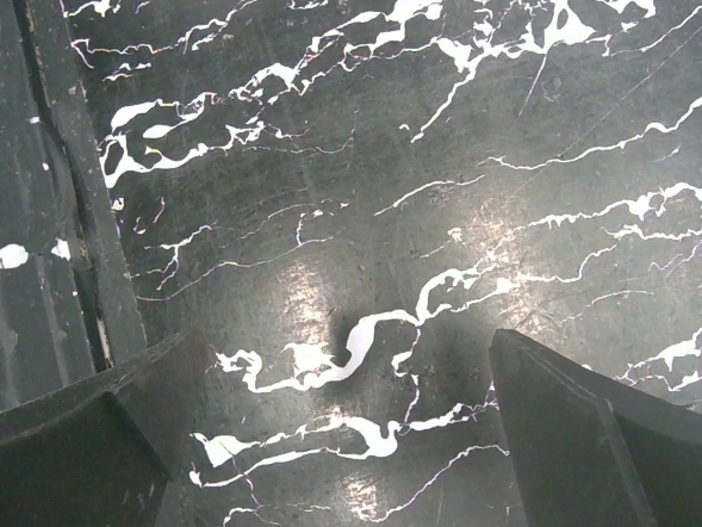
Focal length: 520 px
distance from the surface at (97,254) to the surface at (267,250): 95mm
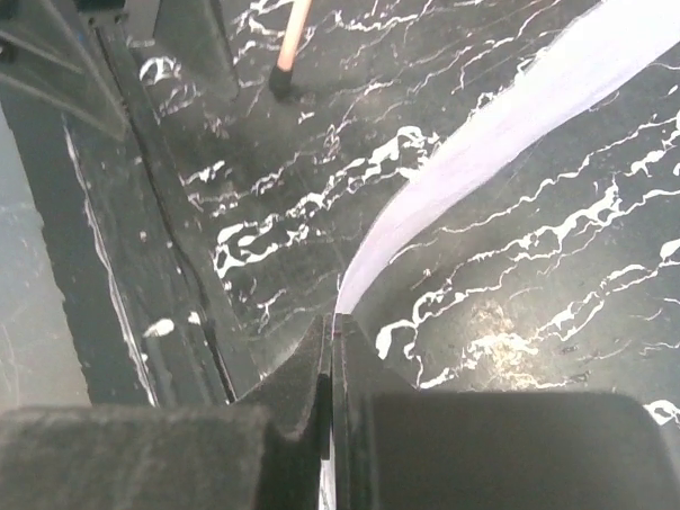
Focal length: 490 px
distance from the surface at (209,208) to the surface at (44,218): 174mm
